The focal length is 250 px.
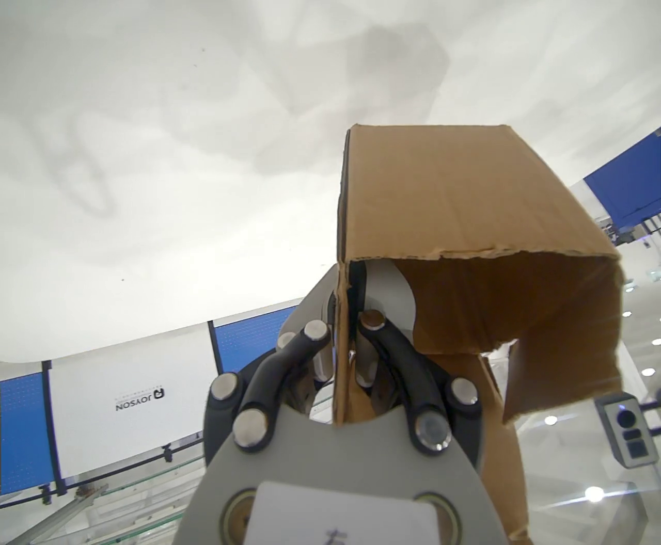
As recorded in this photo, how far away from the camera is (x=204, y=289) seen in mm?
338

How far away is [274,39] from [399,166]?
8.0 centimetres

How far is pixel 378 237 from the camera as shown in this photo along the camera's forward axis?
7.3 centimetres

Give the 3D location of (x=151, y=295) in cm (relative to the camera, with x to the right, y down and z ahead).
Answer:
(-23.2, 4.1, 29.7)

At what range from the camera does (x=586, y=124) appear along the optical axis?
263mm

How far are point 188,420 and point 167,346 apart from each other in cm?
78.4

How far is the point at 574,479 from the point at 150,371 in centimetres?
581.0

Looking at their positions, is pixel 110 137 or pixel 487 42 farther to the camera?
pixel 487 42

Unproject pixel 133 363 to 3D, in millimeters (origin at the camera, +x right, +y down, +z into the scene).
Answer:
(-2074, 1010, 2369)

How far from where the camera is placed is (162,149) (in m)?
0.131

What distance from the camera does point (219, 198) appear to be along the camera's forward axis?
0.183 metres

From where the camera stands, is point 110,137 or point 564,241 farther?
point 110,137

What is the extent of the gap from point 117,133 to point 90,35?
0.045m

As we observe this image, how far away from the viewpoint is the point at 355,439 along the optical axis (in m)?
0.055

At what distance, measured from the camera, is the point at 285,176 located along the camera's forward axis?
0.187 metres

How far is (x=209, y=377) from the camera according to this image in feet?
8.559

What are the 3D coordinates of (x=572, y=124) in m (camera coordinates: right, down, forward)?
(0.251, -0.150, 0.253)

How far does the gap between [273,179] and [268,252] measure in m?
0.132

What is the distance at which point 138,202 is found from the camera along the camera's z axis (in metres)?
0.157

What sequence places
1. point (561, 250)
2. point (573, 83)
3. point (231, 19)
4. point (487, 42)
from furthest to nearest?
point (573, 83) > point (487, 42) > point (231, 19) > point (561, 250)

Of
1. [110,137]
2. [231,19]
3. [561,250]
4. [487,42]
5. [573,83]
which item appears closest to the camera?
[561,250]

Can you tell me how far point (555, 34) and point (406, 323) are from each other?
8.18 inches

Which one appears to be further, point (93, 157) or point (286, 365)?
point (93, 157)
